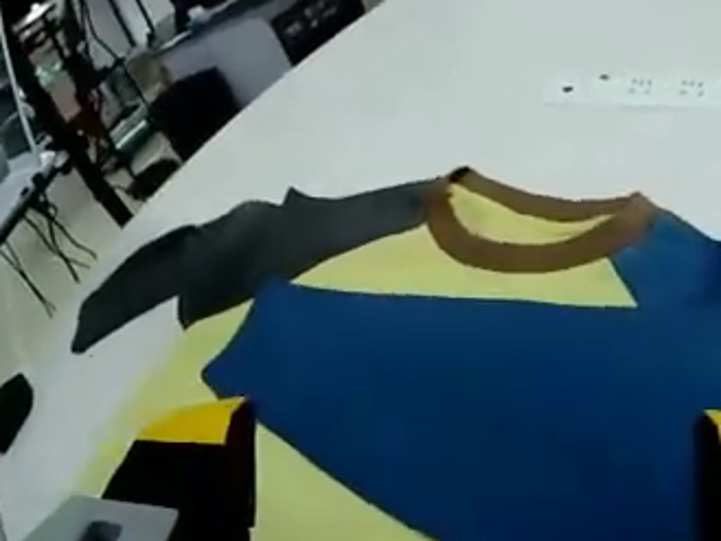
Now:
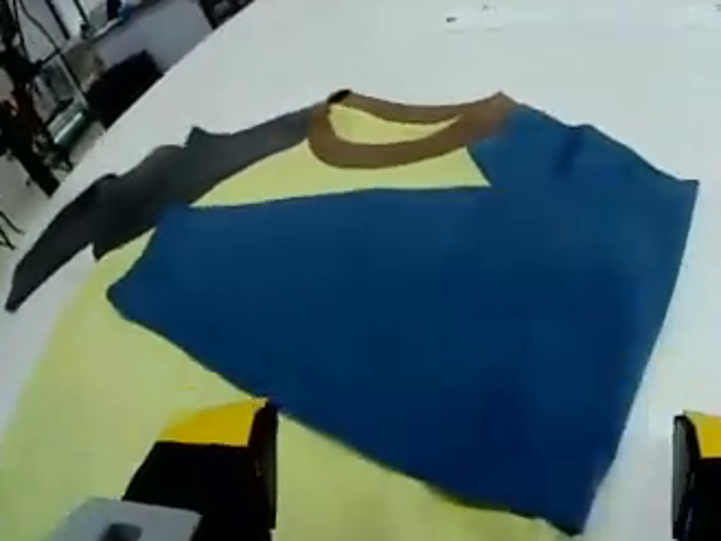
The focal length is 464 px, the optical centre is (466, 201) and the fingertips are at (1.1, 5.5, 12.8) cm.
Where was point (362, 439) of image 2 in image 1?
out of view
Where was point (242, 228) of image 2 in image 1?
[355, 319]
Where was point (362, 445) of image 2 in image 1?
out of view
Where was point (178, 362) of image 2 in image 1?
[288, 461]
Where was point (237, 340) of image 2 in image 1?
[349, 440]
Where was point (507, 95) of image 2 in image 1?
[645, 196]
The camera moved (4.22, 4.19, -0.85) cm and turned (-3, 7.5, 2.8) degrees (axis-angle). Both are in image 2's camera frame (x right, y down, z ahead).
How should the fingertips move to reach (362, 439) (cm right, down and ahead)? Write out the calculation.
Same point in image 1: out of view, so can't triangulate
Depth by eye: about 14.6 cm
Right of the camera: about -3.7 cm
Down from the camera: about 8.4 cm
From the fingertips = (right, down, depth) - fingertips = (-3.7, 8.4, 14.6) - (1.1, 5.5, 12.8) = (-4.8, 2.9, 1.8) cm
Between the fingers? no
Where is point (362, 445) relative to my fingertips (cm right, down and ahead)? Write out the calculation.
Same point in image 1: out of view, so can't triangulate
Depth by eye: about 14.4 cm
Right of the camera: about -3.7 cm
Down from the camera: about 8.6 cm
From the fingertips = (right, down, depth) - fingertips = (-3.7, 8.6, 14.4) - (1.1, 5.5, 12.8) = (-4.8, 3.1, 1.6) cm
Between the fingers? no
